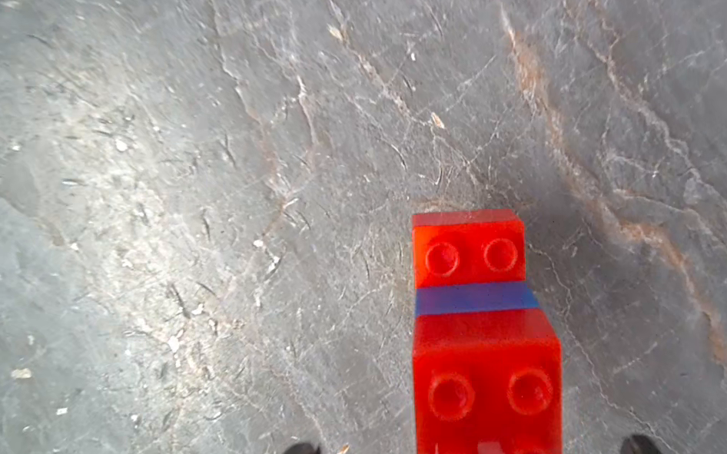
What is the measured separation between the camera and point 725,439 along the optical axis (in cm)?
20.6

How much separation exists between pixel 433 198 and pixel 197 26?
101 millimetres

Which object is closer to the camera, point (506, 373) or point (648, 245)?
point (506, 373)

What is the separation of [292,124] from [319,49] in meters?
0.03

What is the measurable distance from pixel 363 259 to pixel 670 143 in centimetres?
12.9

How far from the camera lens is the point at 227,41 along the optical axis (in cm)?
19.3

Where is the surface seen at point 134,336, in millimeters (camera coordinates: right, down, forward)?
(-82, 37, 217)

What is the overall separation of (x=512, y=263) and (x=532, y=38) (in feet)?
0.30

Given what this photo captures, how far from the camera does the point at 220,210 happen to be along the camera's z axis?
0.673ft

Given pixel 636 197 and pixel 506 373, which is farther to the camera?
pixel 636 197

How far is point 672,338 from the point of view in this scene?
19.9cm

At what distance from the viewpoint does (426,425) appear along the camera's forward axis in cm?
10.9

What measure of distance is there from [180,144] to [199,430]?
0.341ft

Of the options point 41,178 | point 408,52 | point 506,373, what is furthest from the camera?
point 41,178

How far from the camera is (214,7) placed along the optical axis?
0.19m

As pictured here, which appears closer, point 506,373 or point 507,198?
point 506,373

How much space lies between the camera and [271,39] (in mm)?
192

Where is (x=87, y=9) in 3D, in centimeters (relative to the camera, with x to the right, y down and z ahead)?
(-9.1, -7.0, 19.6)

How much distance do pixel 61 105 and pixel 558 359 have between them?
18.5 centimetres

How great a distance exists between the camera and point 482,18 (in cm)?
18.3

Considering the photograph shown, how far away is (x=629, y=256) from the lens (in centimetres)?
19.5

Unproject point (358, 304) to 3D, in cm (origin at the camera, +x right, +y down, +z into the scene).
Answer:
(0.0, 2.8, 20.8)

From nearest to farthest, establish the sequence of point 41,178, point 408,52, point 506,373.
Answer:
point 506,373 → point 408,52 → point 41,178
